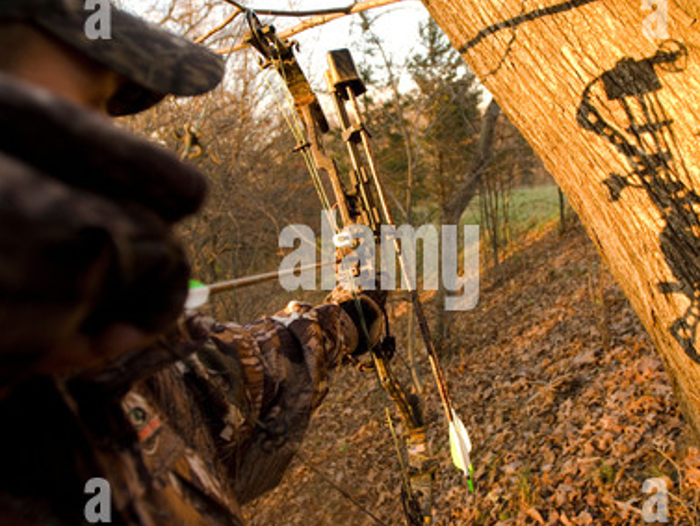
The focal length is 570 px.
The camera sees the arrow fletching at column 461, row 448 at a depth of 0.97 m.
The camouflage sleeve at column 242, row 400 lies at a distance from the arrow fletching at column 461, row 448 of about 0.45 m.
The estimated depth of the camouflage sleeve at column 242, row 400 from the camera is 0.66 m.
